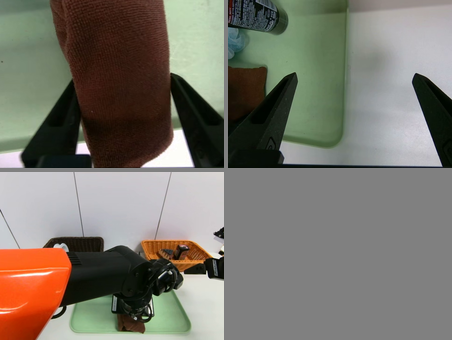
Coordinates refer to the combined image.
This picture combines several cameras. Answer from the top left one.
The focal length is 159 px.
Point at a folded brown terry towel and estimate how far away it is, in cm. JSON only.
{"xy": [119, 80], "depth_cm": 9.2}
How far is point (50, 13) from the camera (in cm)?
13.2
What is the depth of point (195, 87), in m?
0.160
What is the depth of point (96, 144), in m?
0.102
